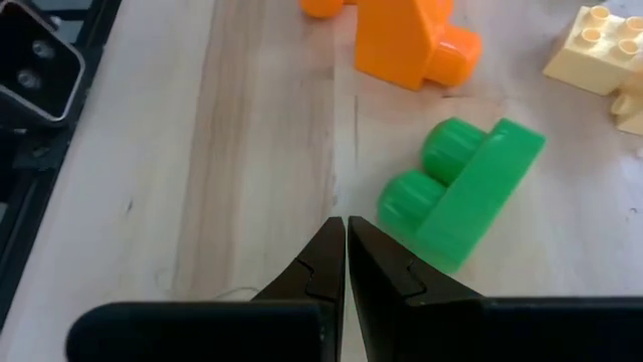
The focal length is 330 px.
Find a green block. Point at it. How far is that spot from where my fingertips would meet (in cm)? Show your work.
Where the fingertips would meet: pixel (351, 234), depth: about 10.9 cm
Green block: pixel (440, 205), depth: about 12.0 cm
Ahead = object depth - fingertip depth = 12.0 - 10.9 = 1.1 cm
Right of the fingertips: about 3.4 cm
Down from the fingertips: about -0.9 cm
Distance = sqrt(ahead^2 + right^2 + down^2) = sqrt(1.1^2 + 3.4^2 + (-0.9)^2) = 3.7 cm
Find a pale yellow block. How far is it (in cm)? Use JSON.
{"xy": [595, 60], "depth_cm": 15.3}
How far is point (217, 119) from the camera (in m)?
0.174
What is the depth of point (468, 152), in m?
0.130
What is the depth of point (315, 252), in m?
0.078
